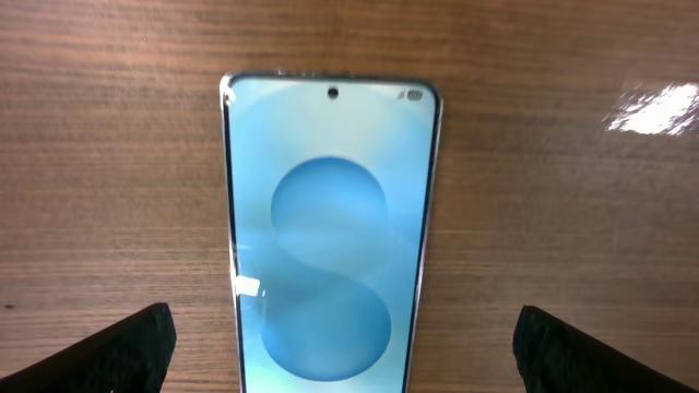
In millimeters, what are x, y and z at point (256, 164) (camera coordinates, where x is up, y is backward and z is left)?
(12, -126, 34)

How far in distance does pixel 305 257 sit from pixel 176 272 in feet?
0.166

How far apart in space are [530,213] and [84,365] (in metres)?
0.143

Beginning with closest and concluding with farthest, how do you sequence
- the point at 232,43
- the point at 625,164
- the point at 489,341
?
1. the point at 232,43
2. the point at 625,164
3. the point at 489,341

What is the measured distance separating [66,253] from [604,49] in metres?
0.209

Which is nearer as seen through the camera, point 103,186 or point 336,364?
point 103,186

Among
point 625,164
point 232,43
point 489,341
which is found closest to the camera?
point 232,43

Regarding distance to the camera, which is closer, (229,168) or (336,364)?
(229,168)

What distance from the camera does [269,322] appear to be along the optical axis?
0.147 meters

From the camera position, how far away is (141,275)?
137mm

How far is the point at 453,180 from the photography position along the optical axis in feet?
0.437

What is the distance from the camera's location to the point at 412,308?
0.149m

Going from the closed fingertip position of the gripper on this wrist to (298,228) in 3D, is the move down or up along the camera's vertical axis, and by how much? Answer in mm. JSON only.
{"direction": "up", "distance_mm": 22}

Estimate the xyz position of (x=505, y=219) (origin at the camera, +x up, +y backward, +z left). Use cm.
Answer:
(-0.9, -14.0, -6.1)

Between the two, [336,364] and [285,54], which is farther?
[336,364]

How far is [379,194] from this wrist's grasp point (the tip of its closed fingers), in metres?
0.053

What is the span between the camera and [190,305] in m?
0.142

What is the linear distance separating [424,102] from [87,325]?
0.159 metres

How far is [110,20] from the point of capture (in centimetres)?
11.0

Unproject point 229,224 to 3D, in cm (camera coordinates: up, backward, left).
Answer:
(-1.0, -13.3, 4.5)

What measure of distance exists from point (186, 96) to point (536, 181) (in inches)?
5.15

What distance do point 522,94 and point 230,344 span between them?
0.151 meters

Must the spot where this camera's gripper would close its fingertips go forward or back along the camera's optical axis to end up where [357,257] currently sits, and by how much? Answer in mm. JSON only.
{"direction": "forward", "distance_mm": 45}

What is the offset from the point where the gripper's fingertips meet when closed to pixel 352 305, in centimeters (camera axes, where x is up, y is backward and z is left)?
(-1.1, -5.2, -0.2)

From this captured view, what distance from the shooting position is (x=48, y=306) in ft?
0.454

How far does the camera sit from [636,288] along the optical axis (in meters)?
0.154

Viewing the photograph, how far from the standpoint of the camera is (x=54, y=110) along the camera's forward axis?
117mm
